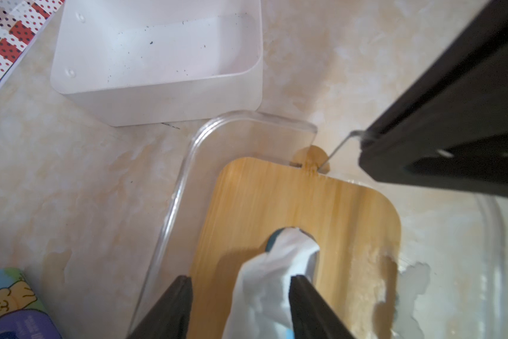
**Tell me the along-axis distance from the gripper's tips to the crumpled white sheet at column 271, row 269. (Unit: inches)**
Estimated 0.4 in.

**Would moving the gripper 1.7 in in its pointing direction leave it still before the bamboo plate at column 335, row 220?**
Nope.

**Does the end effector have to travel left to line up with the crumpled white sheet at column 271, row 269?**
Nope.

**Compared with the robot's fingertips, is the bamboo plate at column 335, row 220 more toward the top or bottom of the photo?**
The bamboo plate at column 335, row 220 is nearer the top of the photo than the robot's fingertips.

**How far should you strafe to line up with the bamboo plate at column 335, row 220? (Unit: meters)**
About 0.055 m to the right.

